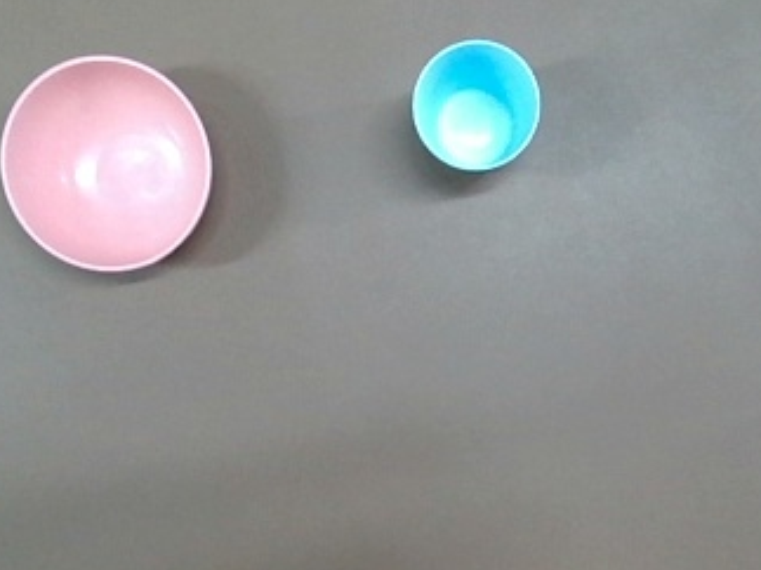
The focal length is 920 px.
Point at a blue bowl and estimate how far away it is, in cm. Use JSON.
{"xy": [474, 104], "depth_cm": 61.3}
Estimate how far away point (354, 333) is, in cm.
64.1
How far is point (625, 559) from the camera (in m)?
0.660
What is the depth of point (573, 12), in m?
0.614
